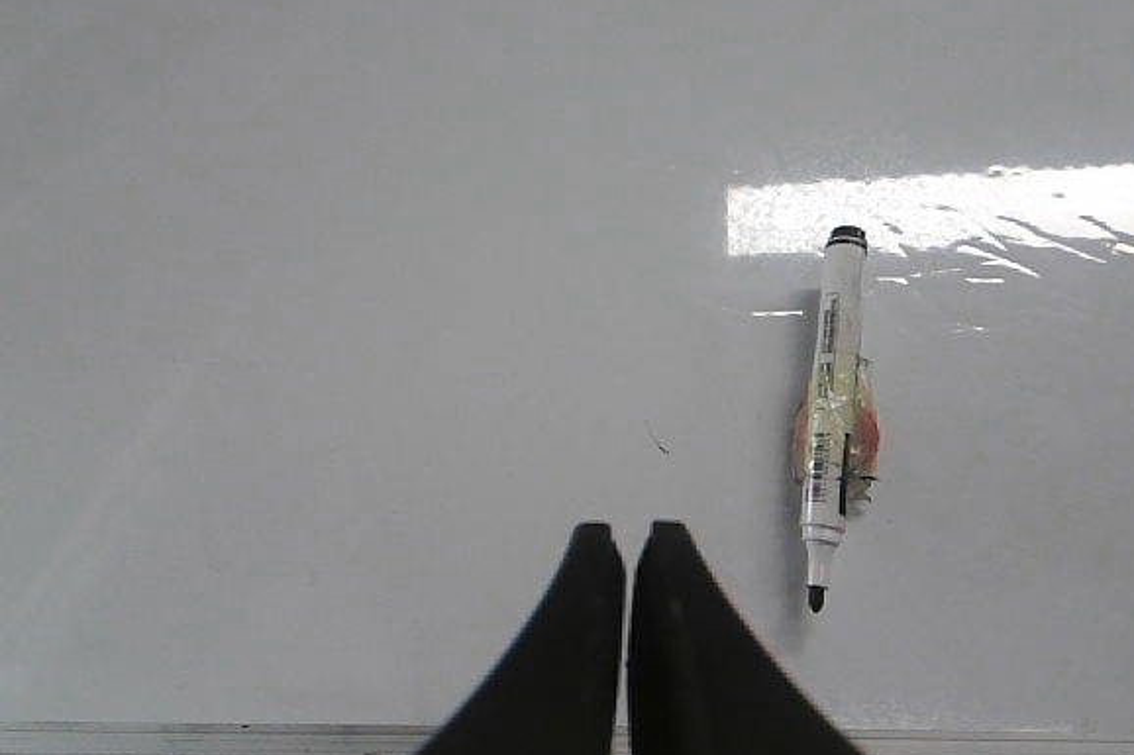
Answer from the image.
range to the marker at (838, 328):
0.337 meters
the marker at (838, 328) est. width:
0.015 meters
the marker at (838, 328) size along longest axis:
0.136 meters
